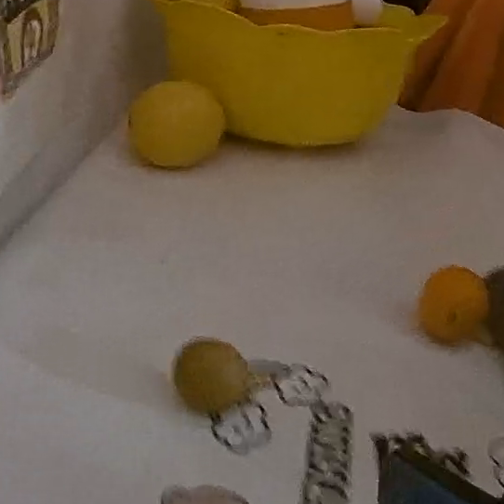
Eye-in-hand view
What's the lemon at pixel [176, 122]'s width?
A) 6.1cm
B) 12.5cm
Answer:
A
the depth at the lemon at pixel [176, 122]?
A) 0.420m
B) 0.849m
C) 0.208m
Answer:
A
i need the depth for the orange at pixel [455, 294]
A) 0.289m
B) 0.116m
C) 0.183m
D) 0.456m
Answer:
A
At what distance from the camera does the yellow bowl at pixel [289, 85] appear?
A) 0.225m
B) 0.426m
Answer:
B
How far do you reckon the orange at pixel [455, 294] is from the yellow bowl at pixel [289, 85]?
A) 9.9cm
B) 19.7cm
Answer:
B
